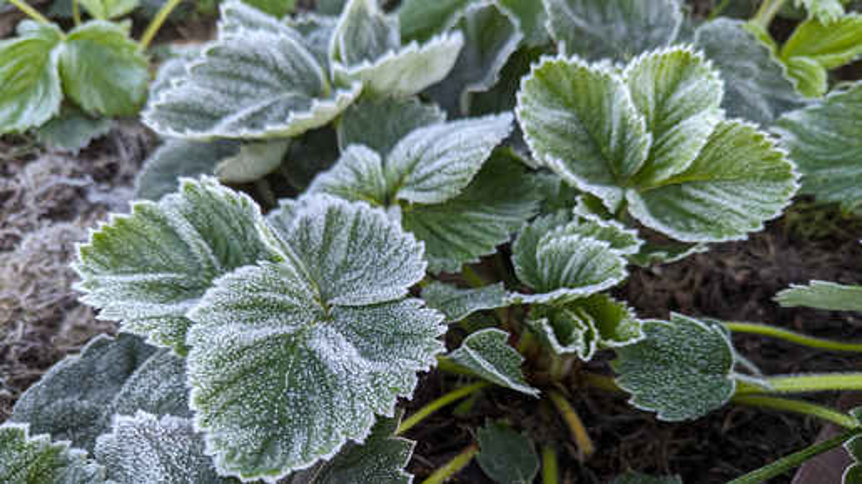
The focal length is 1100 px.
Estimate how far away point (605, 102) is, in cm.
32.1
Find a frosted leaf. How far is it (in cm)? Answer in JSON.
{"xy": [248, 92], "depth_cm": 36.9}
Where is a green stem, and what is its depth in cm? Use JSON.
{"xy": [797, 409], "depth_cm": 32.6}
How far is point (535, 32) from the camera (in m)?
0.407
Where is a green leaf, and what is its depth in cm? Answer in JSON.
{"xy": [309, 342], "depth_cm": 28.8}
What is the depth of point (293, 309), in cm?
29.1
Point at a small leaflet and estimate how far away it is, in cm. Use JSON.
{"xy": [104, 389], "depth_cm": 32.4}
